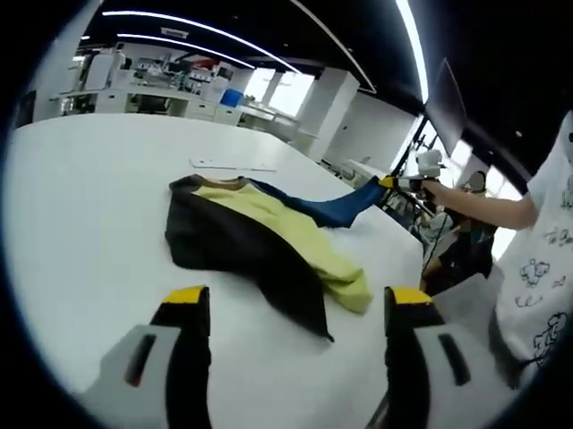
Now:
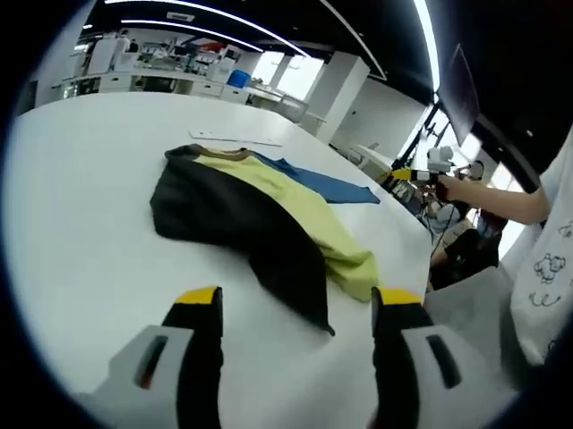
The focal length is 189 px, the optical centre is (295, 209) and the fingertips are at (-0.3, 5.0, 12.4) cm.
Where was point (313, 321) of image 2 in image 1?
[315, 332]
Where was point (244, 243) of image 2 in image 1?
[250, 269]
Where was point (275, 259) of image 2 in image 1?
[279, 282]
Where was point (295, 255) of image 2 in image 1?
[296, 278]
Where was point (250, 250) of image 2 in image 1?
[256, 275]
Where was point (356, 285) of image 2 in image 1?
[351, 300]
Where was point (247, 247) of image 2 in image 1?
[253, 272]
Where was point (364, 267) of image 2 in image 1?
[357, 284]
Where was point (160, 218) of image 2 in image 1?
[176, 250]
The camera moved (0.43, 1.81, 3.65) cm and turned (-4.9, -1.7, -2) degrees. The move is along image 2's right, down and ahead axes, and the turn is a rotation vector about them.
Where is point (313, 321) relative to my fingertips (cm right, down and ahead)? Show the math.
Match in image 1: (315, 332)
Lens distortion: too large to triangulate
Depth ~ 17.3 cm
Right of the camera ~ 1.9 cm
Down from the camera ~ 11.9 cm
From the fingertips = (right, down, depth) - fingertips = (1.9, 11.9, 17.3) - (-0.3, 5.0, 12.4) = (2.2, 6.9, 4.9) cm
Between the fingers? no
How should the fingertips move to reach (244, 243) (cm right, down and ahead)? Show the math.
Match in image 1: (250, 269)
Lens distortion: too large to triangulate
Depth ~ 19.6 cm
Right of the camera ~ -5.4 cm
Down from the camera ~ 3.7 cm
From the fingertips = (right, down, depth) - fingertips = (-5.4, 3.7, 19.6) - (-0.3, 5.0, 12.4) = (-5.1, -1.3, 7.2) cm
Between the fingers? no
